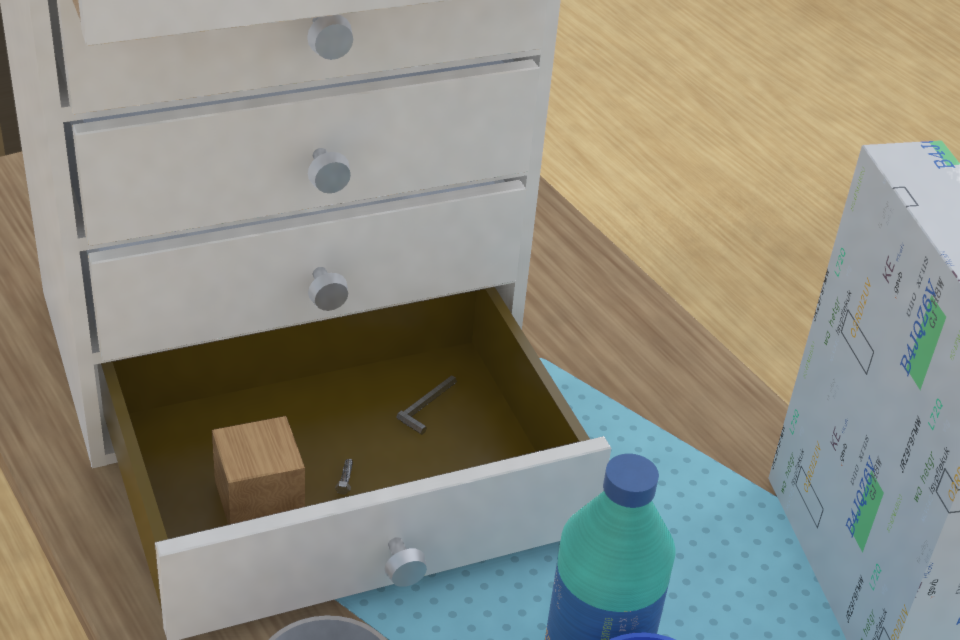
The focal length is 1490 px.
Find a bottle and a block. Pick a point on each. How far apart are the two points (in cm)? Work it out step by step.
Bottle: at (613, 559), depth ≈ 85.0 cm
Block: at (258, 470), depth ≈ 100.6 cm
Difference across the image ≈ 22.8 cm
Depth difference = 100.6 - 85.0 = 15.6 cm
Distance = √(difference across the image² + depth difference²) = √(22.8² + 15.6²) = 27.6 cm
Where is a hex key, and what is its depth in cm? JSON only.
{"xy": [422, 404], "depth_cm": 113.5}
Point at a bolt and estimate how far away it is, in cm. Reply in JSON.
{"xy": [345, 477], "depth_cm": 106.9}
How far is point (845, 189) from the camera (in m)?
2.557
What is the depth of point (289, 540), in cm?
94.0
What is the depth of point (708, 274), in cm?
234.5
